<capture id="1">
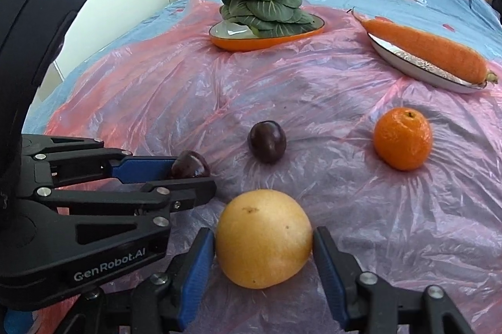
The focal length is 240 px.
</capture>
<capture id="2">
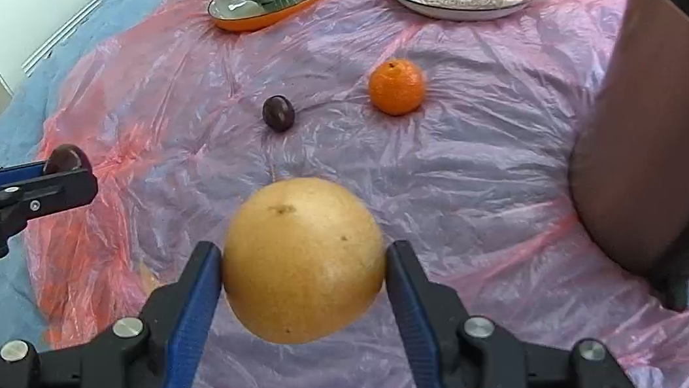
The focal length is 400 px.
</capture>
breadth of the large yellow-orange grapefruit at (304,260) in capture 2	4.7 cm
